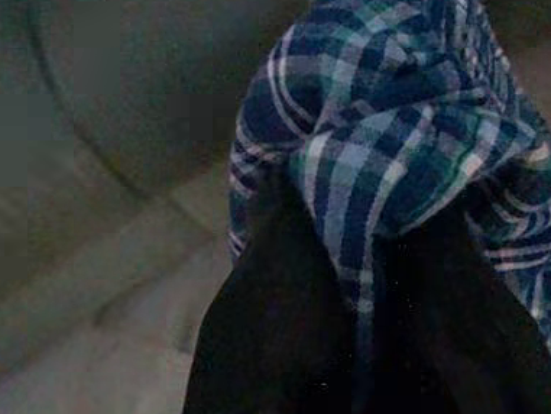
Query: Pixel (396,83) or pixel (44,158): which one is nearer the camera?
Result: pixel (396,83)
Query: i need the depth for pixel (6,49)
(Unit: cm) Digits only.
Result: 55.2
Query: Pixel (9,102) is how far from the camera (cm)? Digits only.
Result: 52.3
